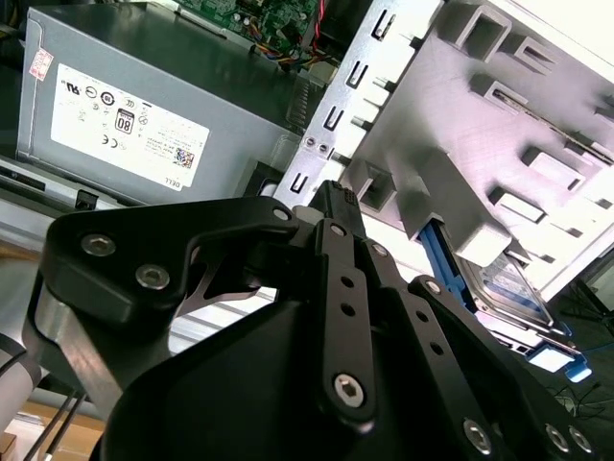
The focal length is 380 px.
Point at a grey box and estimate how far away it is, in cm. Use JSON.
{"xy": [139, 48], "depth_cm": 19.3}
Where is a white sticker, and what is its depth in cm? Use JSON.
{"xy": [107, 124], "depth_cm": 19.7}
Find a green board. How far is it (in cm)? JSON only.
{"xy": [273, 14], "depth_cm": 29.0}
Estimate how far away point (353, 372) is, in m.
0.068
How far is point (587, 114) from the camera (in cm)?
33.2
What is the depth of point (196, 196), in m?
0.218
